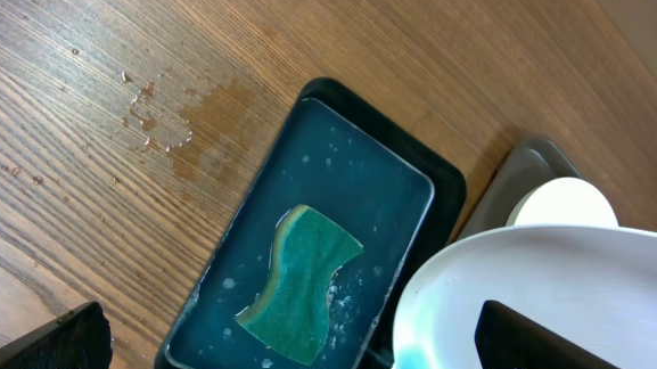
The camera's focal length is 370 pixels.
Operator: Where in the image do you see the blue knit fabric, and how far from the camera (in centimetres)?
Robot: I can't tell, because I don't see any blue knit fabric.
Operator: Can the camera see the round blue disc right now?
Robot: nope
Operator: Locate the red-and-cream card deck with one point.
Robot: I don't see the red-and-cream card deck anywhere in the frame.
